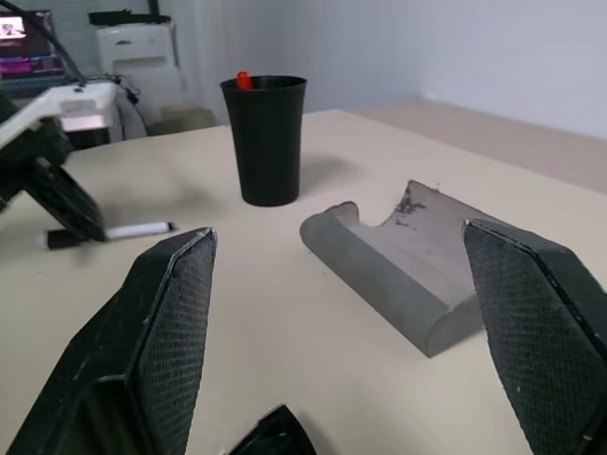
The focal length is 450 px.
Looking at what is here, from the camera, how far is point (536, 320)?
0.07 m

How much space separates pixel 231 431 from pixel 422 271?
0.580ft

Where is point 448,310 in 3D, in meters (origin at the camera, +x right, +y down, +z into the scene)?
(0.080, 0.046, 0.254)

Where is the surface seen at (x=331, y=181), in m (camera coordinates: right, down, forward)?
(0.030, -0.050, 0.497)

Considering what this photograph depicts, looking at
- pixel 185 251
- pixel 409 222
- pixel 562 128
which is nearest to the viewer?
pixel 185 251

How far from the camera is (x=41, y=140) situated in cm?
33.2

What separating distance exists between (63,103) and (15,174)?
0.07 meters

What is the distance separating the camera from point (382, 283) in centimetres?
28.2

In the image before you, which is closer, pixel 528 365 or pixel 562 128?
pixel 528 365

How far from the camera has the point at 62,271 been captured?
13.58 inches

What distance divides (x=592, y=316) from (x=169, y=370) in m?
0.06

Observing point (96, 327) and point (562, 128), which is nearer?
point (96, 327)

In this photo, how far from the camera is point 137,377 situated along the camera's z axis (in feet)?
0.20

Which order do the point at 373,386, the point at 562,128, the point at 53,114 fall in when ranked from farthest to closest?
1. the point at 562,128
2. the point at 53,114
3. the point at 373,386

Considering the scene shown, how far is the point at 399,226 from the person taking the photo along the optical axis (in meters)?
0.39

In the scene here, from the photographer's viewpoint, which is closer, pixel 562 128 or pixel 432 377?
pixel 432 377

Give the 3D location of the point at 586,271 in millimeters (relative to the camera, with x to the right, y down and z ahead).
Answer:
(44, 7, 72)

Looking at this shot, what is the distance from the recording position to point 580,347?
0.06 meters

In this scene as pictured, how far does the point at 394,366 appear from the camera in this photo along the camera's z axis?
0.25m

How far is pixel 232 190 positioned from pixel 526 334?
16.74 inches

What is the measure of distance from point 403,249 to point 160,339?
1.006 feet

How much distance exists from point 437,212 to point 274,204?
15.4 centimetres

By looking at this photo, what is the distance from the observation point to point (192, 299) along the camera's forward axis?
8.3 cm
